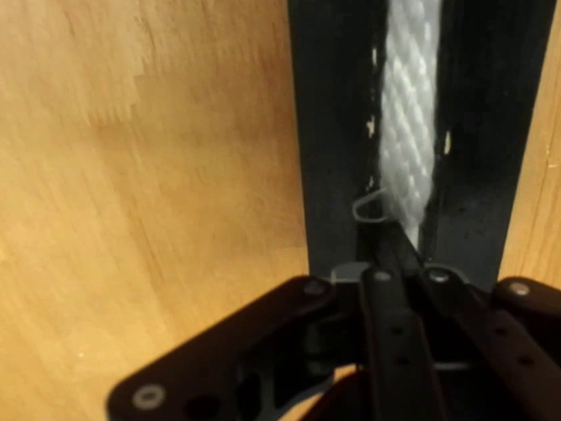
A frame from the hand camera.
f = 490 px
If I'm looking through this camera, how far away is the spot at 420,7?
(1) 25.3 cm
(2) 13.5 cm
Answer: 2
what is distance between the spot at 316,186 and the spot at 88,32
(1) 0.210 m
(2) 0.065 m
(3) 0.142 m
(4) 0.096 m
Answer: 4
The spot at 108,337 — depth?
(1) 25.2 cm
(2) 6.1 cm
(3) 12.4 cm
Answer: 1
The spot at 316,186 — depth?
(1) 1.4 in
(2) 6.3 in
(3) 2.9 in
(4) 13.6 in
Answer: 2
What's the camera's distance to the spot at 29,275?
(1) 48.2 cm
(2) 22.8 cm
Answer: 2
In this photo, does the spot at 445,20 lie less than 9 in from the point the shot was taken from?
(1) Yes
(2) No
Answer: 1
